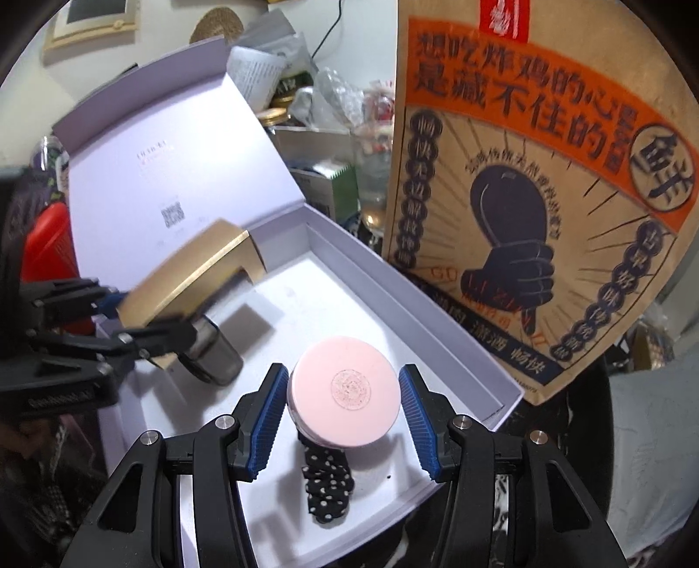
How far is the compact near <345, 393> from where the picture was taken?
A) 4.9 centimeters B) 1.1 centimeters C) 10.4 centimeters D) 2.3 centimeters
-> C
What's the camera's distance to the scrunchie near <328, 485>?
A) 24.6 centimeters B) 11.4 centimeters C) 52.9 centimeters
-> B
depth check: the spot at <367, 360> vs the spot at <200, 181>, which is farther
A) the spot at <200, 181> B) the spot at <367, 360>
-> A
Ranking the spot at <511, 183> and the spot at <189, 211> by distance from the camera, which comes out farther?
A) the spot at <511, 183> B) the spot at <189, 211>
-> B
